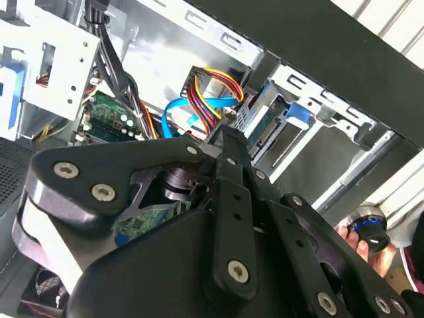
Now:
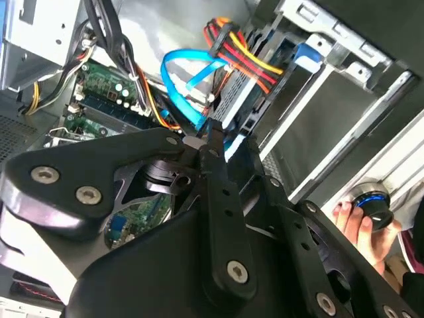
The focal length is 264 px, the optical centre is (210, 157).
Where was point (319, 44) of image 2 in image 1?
[309, 103]
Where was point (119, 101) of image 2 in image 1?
[124, 130]
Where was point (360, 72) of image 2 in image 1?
[348, 128]
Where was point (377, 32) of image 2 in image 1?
[361, 100]
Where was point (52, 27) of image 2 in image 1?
[64, 88]
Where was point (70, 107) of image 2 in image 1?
[78, 136]
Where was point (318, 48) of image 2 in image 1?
[308, 107]
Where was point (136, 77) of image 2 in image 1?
[140, 114]
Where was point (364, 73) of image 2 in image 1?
[352, 129]
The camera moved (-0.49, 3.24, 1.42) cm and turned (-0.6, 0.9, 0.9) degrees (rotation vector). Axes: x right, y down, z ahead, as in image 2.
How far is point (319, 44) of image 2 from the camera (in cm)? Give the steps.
Match in image 1: (309, 103)
Lens distortion: small
With the camera's turn undone = (309, 103) rotated by (0.6, -0.9, -0.9) degrees = (304, 99)
Disparity in y = 99 - 44 = 55 px
Pixels from centre = 99 - 157 = -58 px
Depth = (focal length * move down - pixels from centre * move ahead) / disparity = (264 * 3.24 - (-58) * 1.42) / 55 = (855.36 - (-82.36)) / 55 = 937.72 / 55 = 17.0 cm
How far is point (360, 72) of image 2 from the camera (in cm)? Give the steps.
Match in image 1: (348, 128)
Lens distortion: small
With the camera's turn undone = (348, 128) rotated by (0.6, -0.9, -0.9) degrees = (342, 123)
Disparity in y = 123 - 72 = 51 px
Pixels from centre = 123 - 157 = -34 px
Depth = (focal length * move down - pixels from centre * move ahead) / disparity = (264 * 3.24 - (-34) * 1.42) / 51 = (855.36 - (-48.28)) / 51 = 903.64 / 51 = 17.7 cm
